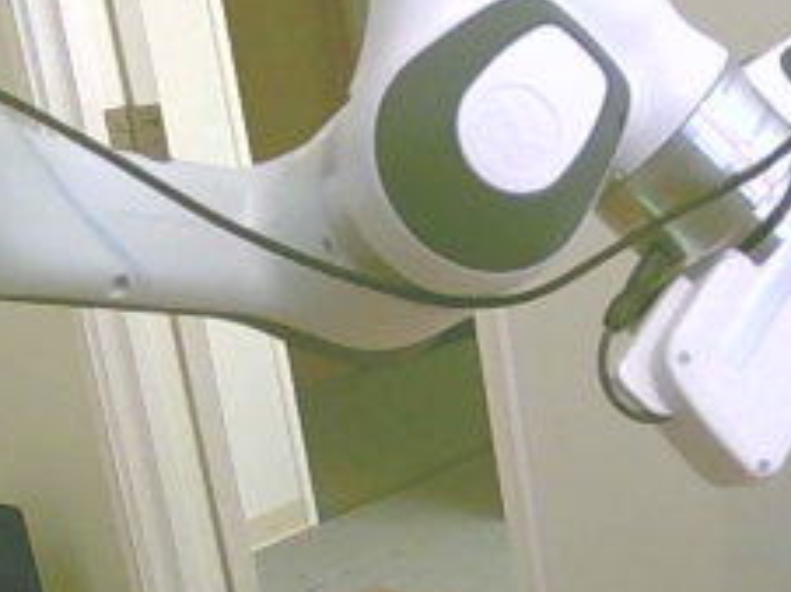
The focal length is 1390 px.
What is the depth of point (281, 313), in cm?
56.9
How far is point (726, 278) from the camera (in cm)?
56.4
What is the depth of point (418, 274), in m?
0.499
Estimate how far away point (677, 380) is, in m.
0.546
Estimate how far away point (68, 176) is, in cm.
51.6
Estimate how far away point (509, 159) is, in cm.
47.9
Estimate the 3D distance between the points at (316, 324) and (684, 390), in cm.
15.3
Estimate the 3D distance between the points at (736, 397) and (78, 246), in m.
0.259
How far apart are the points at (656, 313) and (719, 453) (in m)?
0.062
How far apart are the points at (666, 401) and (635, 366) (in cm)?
1.9
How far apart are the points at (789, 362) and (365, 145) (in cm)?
20.0
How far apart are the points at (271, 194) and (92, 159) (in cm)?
7.0
